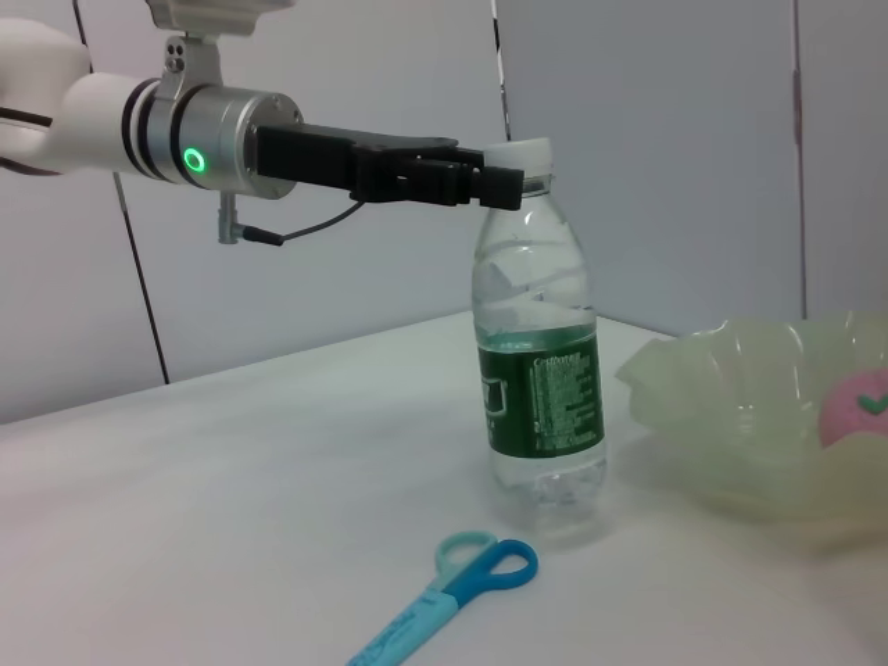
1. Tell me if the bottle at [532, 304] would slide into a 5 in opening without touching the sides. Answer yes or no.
yes
